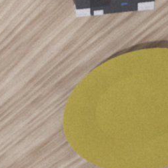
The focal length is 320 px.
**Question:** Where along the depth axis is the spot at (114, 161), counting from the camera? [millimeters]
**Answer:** 505 millimeters

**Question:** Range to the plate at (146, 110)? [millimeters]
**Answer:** 465 millimeters

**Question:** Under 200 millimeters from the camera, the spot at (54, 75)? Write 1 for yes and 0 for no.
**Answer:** 0

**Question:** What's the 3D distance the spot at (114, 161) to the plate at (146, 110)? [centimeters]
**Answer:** 10 centimeters

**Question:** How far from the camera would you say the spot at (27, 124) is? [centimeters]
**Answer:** 46 centimeters

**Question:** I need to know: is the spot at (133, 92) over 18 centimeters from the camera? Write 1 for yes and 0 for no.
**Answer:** 1

